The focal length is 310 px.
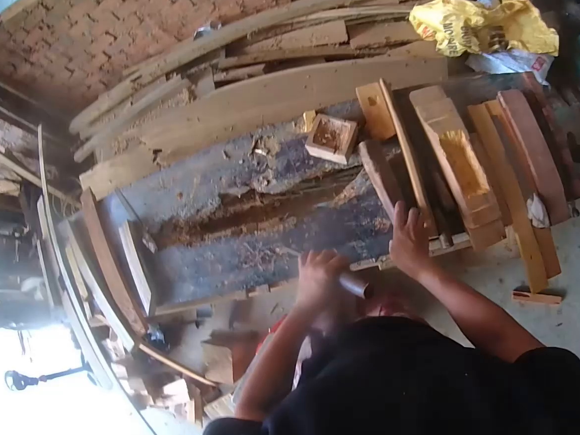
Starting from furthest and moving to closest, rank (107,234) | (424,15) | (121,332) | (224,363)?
(224,363)
(424,15)
(107,234)
(121,332)

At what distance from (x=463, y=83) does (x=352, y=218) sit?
0.45 m

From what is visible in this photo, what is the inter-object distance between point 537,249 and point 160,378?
1822mm

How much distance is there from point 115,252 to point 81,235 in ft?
0.72

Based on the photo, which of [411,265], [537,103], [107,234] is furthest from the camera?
[107,234]

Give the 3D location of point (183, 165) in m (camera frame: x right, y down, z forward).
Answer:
(-0.312, -0.149, 0.844)

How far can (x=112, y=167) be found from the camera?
1.27m

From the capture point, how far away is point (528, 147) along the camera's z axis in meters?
0.56

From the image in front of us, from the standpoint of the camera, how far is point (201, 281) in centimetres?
77.3

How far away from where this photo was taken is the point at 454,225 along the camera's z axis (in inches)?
23.45

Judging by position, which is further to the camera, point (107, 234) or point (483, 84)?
point (107, 234)

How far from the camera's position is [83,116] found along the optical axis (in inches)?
52.05

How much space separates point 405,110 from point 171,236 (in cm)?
70.5

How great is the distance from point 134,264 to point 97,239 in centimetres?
22.1

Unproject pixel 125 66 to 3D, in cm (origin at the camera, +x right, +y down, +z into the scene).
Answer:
(-100.8, -85.6, 144.4)

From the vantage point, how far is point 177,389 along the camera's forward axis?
4.625 feet

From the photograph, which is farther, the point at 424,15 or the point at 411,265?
the point at 424,15

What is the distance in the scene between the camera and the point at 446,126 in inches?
24.02

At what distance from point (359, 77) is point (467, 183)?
2.216 ft

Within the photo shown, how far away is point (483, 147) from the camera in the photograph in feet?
2.03

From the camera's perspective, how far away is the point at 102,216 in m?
0.93

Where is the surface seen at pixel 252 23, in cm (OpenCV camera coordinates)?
(-22.1, -90.2, 123.0)

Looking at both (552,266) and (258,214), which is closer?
(552,266)
